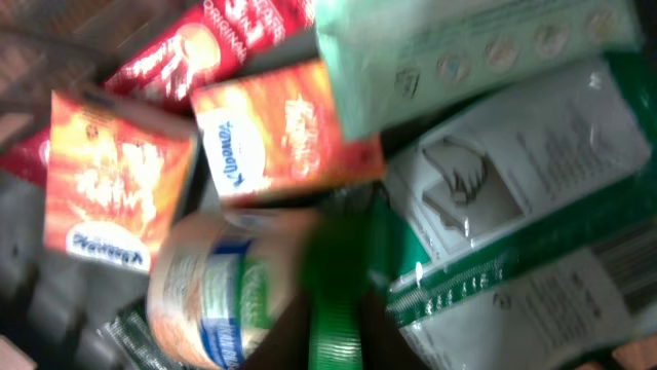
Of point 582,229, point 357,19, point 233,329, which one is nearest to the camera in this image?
point 233,329

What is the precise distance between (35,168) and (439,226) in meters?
0.19

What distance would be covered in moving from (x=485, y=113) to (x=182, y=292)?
139 mm

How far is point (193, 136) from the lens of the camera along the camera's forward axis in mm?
134

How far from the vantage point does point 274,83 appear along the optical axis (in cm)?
13.1

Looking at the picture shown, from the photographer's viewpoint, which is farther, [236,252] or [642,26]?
[642,26]

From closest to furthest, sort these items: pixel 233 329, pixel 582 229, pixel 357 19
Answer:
pixel 233 329, pixel 357 19, pixel 582 229

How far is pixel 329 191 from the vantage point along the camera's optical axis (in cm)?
16.0

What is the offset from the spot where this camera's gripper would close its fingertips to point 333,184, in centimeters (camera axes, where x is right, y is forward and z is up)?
(0.2, 4.4, 3.4)

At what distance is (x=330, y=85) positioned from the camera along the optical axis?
0.426 ft

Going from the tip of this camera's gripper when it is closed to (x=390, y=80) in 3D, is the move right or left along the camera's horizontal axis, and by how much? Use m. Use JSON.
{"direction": "right", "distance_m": 0.024}

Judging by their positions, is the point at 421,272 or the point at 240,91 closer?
the point at 240,91

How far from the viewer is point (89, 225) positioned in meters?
0.14

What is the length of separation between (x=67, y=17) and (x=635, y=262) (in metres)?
0.23

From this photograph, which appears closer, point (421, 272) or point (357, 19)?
point (357, 19)

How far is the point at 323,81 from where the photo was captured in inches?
5.12

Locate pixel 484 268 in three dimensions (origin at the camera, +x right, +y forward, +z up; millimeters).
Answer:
(71, 155, -39)

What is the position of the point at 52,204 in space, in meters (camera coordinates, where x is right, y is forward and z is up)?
(-0.115, 0.136, -0.008)

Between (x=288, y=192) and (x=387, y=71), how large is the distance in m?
0.06

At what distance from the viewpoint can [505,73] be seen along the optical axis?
0.13 m

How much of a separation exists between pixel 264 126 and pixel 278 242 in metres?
0.05

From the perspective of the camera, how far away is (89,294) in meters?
0.19

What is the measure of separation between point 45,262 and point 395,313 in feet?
0.62

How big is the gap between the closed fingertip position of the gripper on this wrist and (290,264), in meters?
0.02

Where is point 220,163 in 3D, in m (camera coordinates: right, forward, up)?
(-0.046, 0.137, 0.009)

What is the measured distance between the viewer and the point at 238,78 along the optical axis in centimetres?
14.3

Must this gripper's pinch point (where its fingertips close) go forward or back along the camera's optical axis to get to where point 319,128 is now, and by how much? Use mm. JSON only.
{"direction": "forward", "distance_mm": 38}
